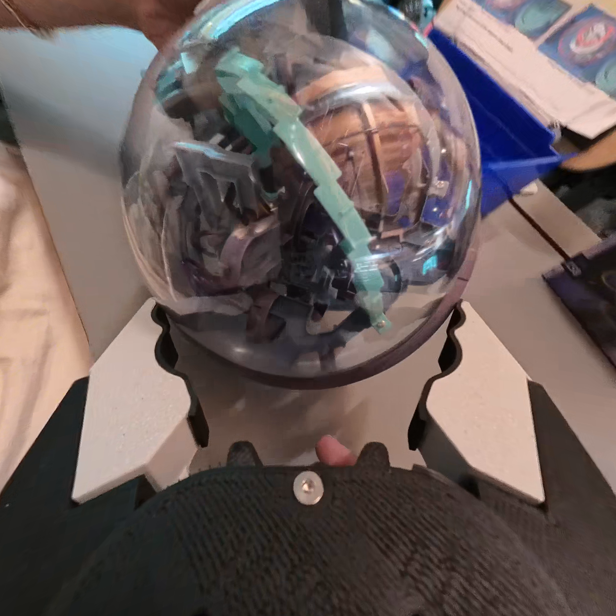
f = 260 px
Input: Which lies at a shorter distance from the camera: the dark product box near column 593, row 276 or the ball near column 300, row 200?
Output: I'd say the ball.
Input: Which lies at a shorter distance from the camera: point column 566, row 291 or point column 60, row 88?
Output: I'd say point column 60, row 88.
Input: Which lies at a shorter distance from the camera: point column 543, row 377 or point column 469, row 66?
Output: I'd say point column 543, row 377.
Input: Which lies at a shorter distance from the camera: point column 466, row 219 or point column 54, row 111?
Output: I'd say point column 466, row 219.
